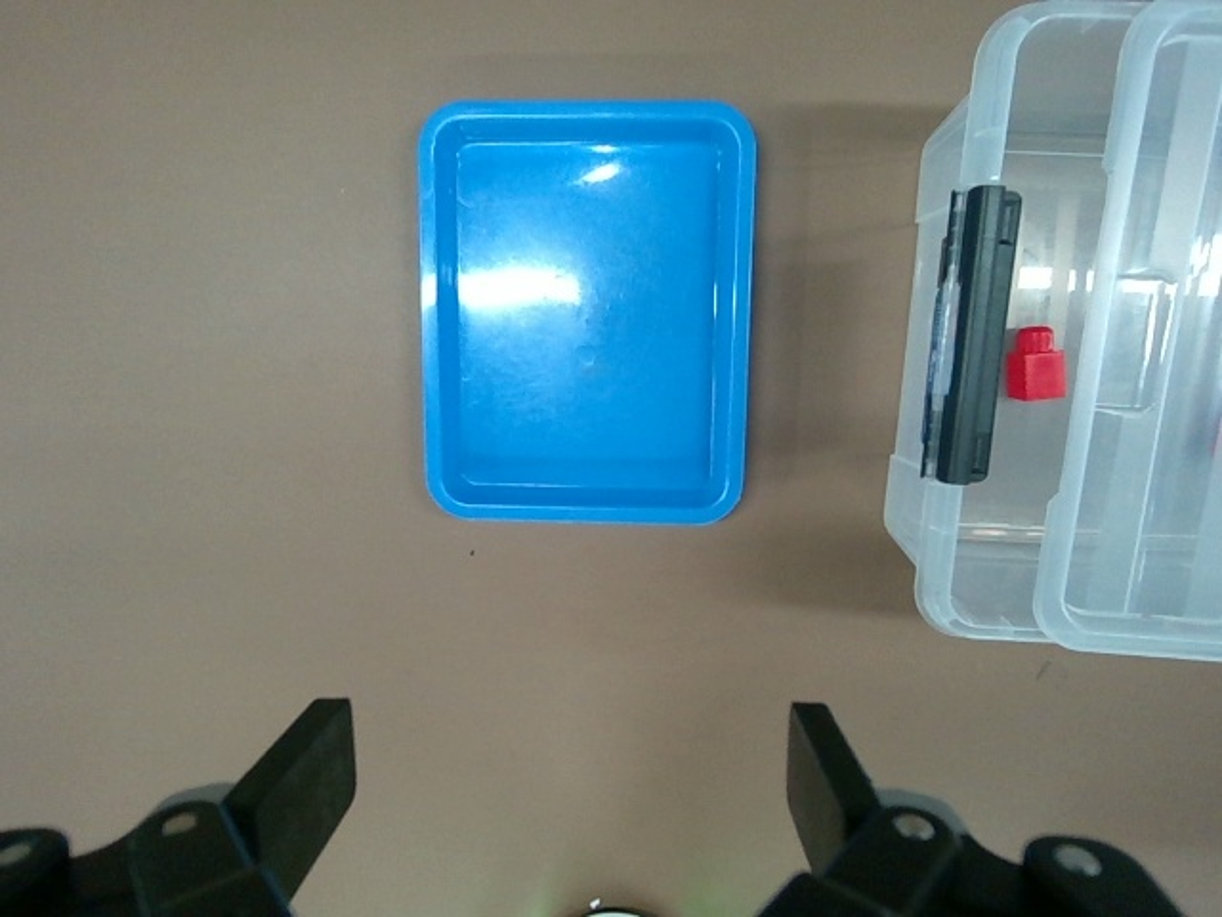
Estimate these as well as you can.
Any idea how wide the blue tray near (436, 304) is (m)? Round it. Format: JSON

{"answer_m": 0.26}

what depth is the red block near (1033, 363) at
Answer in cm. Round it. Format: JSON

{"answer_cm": 57}

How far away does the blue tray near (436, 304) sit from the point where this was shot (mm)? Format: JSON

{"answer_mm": 598}

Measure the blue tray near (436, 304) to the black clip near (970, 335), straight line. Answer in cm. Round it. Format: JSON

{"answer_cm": 39}

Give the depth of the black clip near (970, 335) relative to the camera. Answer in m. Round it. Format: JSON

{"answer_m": 0.45}

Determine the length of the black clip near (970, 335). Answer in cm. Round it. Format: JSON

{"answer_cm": 18}

